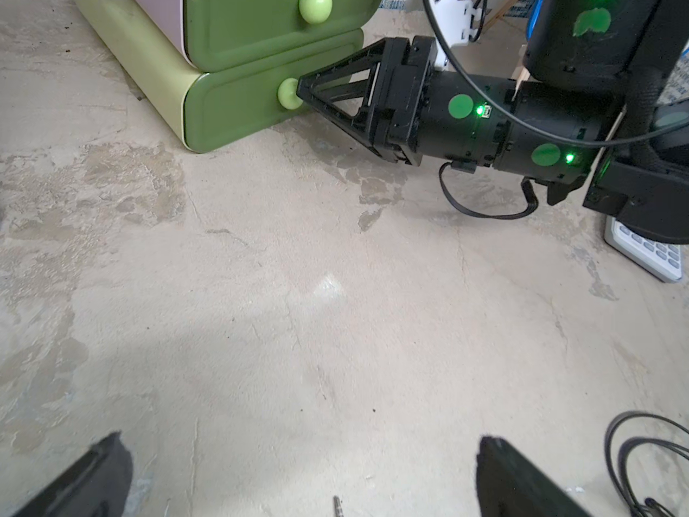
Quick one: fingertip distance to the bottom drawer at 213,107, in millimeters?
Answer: I estimate 242 mm.
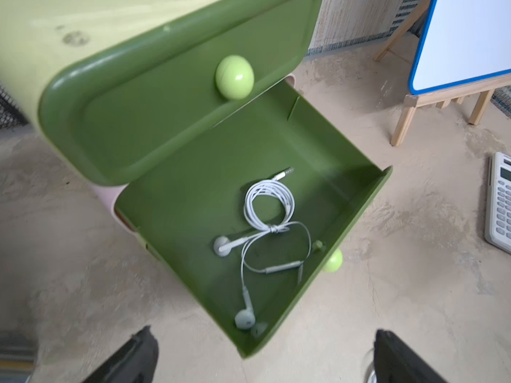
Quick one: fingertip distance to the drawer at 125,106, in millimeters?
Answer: I estimate 115 mm.
